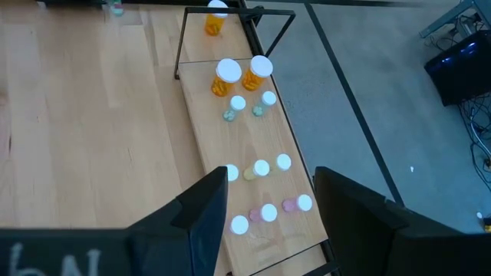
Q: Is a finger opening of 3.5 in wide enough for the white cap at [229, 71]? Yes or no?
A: Yes
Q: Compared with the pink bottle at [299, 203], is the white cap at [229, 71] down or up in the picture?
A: up
